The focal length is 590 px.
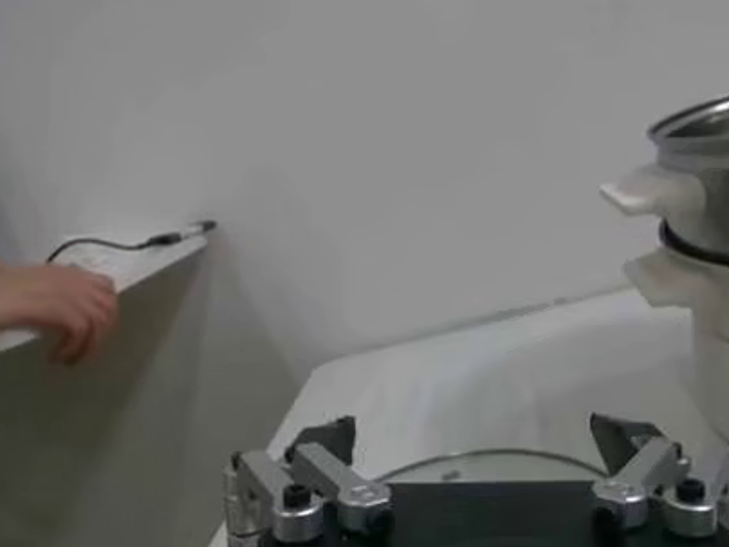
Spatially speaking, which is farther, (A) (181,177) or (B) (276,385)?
(B) (276,385)

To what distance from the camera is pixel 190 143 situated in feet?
2.514

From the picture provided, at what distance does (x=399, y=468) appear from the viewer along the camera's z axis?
49.8cm

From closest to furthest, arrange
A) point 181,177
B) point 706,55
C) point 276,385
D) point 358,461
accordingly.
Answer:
point 358,461 → point 706,55 → point 181,177 → point 276,385

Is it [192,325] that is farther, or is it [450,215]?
[192,325]

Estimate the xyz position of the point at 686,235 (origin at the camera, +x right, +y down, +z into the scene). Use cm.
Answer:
(20.3, -2.4, 35.1)

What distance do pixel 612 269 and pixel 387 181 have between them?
0.989 feet

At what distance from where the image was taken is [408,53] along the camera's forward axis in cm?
68.5

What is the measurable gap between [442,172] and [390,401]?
28.1 cm

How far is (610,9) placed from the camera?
629 millimetres

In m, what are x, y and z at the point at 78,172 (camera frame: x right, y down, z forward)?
(-0.358, -0.127, 0.805)

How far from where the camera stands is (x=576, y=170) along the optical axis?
684mm

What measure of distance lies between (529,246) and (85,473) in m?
0.741

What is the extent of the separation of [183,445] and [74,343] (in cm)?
42.6

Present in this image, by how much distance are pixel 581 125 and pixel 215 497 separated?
2.419 ft

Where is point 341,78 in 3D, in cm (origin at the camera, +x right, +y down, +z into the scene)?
(-2.4, -22.8, 70.8)

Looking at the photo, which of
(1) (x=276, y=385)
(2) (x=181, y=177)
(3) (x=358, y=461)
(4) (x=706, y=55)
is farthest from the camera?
(1) (x=276, y=385)

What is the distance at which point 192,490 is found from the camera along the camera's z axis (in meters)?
0.919

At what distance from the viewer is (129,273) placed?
0.656 m

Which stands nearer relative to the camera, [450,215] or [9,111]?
[450,215]

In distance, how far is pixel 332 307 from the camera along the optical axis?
2.599 feet

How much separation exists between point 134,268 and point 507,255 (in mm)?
428

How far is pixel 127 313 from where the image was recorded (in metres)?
0.849
